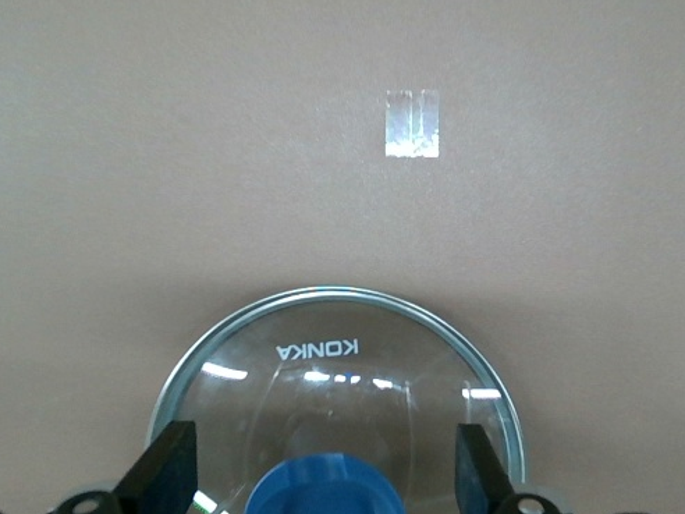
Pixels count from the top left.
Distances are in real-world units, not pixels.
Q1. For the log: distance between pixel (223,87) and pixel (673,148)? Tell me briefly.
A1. Roughly 20.5 centimeters.

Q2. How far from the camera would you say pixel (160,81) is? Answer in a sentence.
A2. It's roughly 24.8 centimeters from the lens.

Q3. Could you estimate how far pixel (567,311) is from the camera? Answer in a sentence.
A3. The depth is 24.1 centimeters.

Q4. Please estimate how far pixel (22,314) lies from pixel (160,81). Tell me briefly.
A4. Straight line: 12.7 centimeters.

